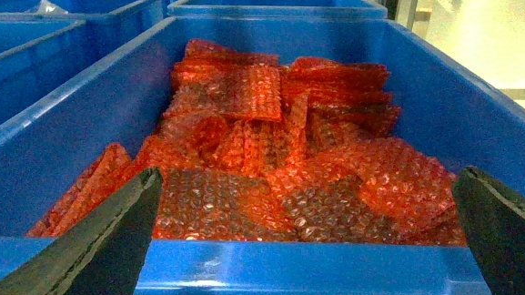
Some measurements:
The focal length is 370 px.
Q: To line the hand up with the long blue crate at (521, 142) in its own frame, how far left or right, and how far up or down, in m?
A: right 0.152 metres, down 0.075 metres
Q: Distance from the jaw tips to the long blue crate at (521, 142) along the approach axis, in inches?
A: 4.5 inches
